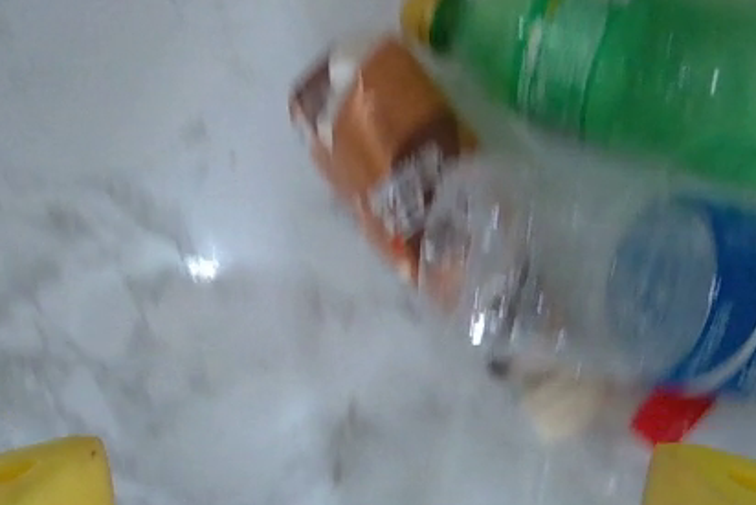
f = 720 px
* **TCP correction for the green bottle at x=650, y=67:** 9cm right; 1cm up
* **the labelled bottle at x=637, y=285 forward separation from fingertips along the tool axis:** 11cm
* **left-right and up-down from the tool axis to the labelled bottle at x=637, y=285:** 7cm right; 4cm down
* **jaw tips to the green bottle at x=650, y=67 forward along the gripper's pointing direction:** 18cm
